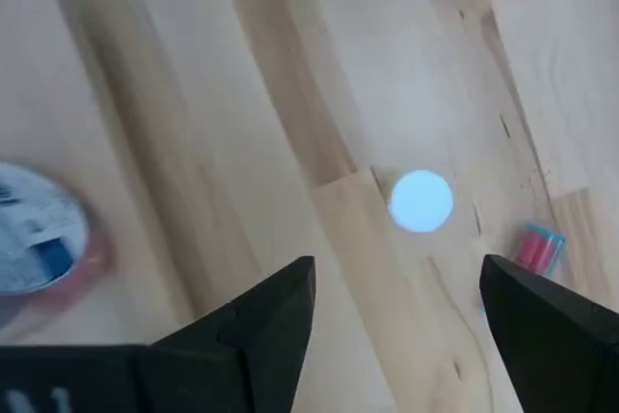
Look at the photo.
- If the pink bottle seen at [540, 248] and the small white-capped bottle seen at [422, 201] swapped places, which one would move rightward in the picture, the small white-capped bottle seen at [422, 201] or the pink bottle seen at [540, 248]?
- the small white-capped bottle
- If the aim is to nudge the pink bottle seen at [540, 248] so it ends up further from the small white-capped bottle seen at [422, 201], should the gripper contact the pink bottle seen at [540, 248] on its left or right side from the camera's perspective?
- left
